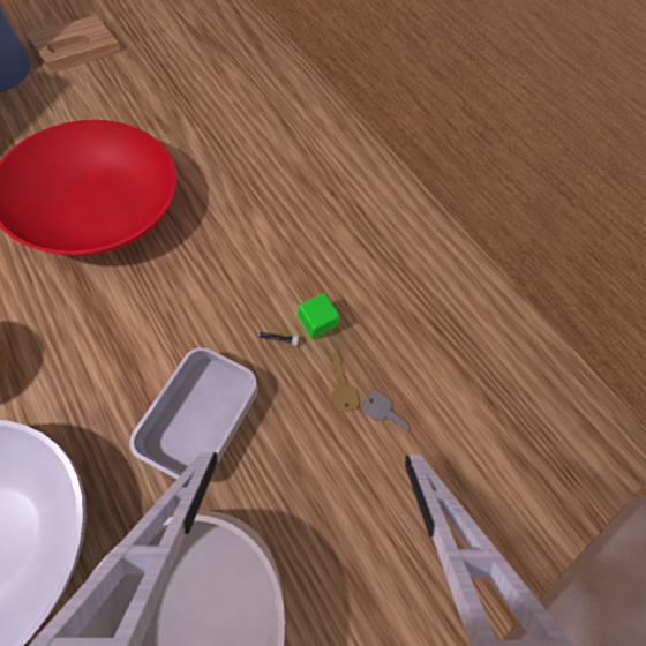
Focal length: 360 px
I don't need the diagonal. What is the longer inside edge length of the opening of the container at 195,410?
8.1 centimetres.

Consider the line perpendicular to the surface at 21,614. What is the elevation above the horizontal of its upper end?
50°.

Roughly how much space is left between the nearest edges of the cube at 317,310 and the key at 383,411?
6.3 centimetres.

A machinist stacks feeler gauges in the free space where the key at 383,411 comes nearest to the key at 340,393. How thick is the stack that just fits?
0.4 centimetres.

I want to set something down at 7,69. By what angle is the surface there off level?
86°.

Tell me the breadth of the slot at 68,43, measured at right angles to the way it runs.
1.9 centimetres.

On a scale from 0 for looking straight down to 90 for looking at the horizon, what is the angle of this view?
24°.

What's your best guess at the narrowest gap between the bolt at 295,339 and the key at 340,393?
3.0 centimetres.

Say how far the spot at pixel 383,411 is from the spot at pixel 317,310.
9.7 centimetres.

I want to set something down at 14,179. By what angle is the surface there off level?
55°.

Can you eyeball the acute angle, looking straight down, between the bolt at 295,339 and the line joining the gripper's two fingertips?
7°.

